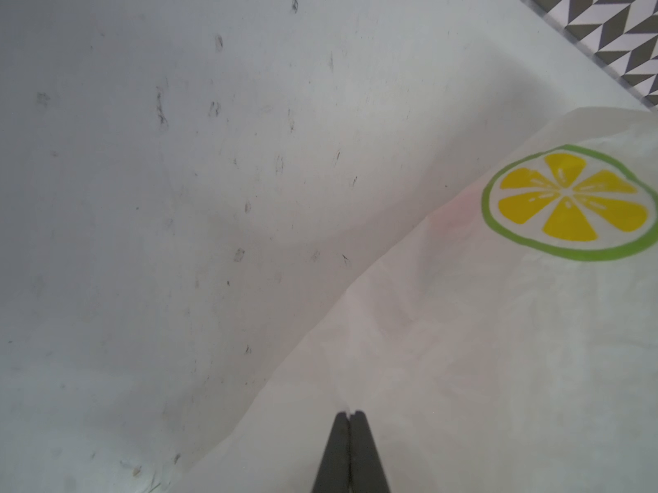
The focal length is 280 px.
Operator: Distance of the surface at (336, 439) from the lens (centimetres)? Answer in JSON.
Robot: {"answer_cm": 7.4}
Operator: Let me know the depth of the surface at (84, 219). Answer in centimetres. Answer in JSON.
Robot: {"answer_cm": 11.9}
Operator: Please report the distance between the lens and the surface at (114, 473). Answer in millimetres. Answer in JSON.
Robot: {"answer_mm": 113}
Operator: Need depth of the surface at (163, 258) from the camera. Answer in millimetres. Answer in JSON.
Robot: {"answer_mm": 126}
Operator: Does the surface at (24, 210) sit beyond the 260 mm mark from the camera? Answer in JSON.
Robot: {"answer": false}
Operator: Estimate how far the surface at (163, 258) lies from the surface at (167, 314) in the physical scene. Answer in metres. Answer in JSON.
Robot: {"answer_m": 0.023}
